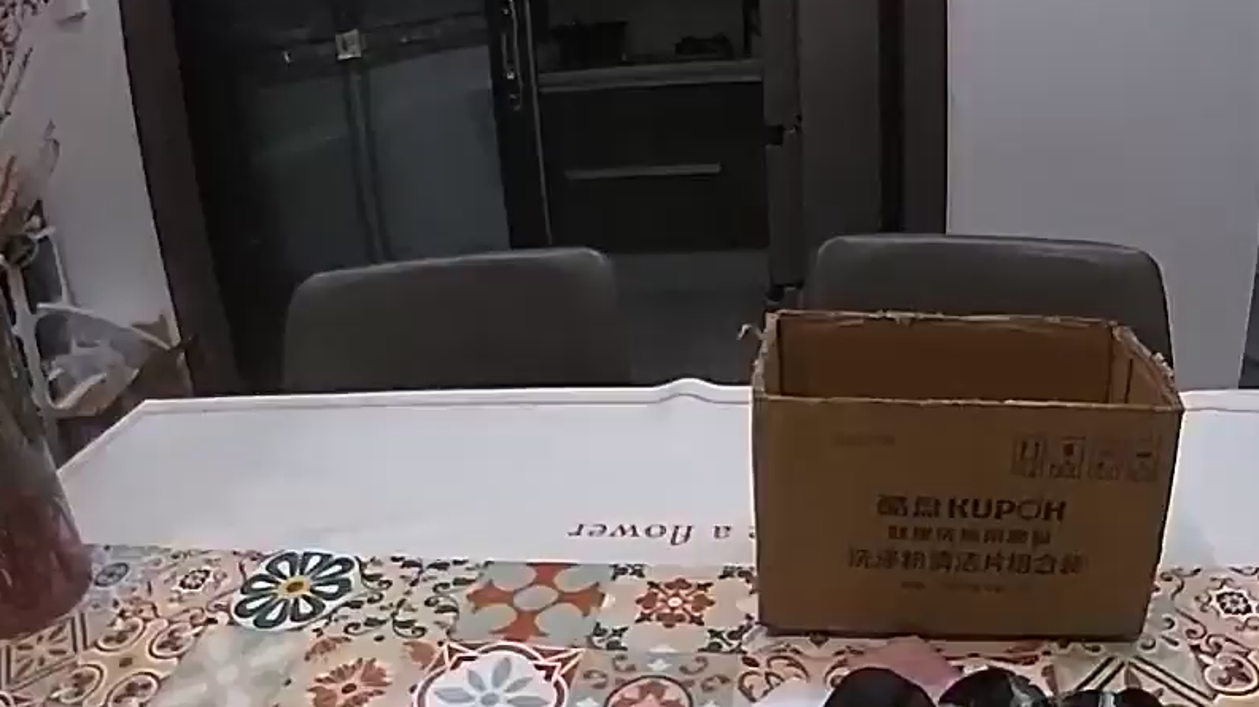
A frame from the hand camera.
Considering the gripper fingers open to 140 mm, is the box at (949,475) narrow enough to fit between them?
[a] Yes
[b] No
[b] No
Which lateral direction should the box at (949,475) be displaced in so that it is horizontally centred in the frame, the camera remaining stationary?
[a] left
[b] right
[a] left
